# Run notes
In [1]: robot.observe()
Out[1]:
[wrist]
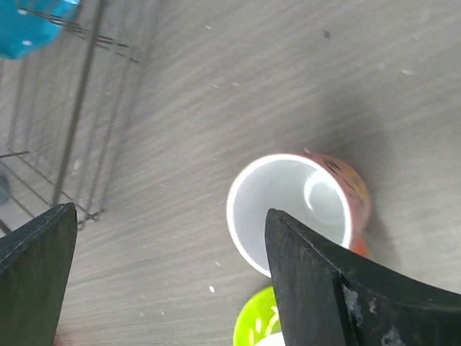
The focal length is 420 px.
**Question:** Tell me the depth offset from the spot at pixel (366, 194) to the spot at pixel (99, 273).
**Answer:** 213 mm

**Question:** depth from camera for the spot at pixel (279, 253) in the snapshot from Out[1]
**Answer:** 132 mm

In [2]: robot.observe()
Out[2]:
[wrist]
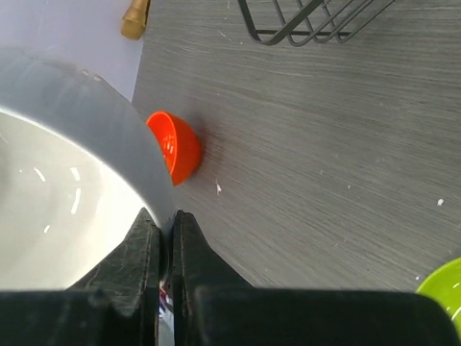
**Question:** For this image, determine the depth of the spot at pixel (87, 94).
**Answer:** 104 mm

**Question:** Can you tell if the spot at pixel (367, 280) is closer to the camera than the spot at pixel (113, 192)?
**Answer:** no

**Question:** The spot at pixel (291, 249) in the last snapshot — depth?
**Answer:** 450 mm

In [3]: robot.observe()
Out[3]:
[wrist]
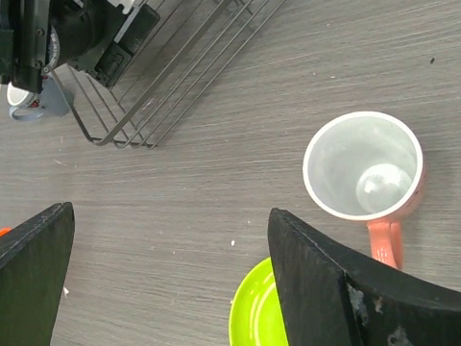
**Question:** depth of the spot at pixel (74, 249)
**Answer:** 583 mm

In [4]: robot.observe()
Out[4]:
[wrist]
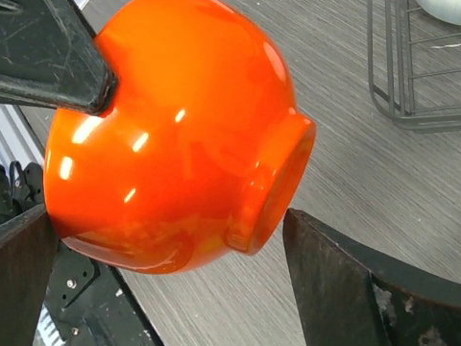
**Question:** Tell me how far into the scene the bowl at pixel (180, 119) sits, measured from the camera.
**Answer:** 112 mm

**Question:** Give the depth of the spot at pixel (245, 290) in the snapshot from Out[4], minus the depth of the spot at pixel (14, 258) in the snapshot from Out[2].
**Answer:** 220 mm

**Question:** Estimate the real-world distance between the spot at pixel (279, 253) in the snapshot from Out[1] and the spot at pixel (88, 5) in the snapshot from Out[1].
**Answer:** 454 mm

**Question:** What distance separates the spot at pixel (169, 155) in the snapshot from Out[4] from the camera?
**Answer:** 112 mm

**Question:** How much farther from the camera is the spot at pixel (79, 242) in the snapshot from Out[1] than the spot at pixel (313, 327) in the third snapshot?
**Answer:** 429 mm

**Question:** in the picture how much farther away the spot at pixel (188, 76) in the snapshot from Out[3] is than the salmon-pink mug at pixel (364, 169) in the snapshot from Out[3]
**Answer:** 147 mm

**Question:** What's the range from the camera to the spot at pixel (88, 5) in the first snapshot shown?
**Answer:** 478 mm

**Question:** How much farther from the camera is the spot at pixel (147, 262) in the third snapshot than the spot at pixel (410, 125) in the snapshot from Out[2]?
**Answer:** 155 mm

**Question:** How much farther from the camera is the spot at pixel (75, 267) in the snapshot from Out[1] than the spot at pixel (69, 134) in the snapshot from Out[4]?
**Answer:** 430 mm

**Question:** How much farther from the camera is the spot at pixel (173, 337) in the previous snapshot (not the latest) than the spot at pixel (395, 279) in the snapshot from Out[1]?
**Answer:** 380 mm

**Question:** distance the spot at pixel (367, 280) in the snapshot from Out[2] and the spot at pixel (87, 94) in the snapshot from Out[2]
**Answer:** 336 mm

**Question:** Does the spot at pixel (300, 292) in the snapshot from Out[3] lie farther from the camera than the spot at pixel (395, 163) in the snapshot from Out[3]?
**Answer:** no

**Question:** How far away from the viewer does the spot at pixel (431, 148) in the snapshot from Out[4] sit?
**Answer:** 354 mm

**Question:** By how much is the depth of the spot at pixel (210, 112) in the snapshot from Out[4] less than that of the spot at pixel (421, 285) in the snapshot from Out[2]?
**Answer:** 211 mm

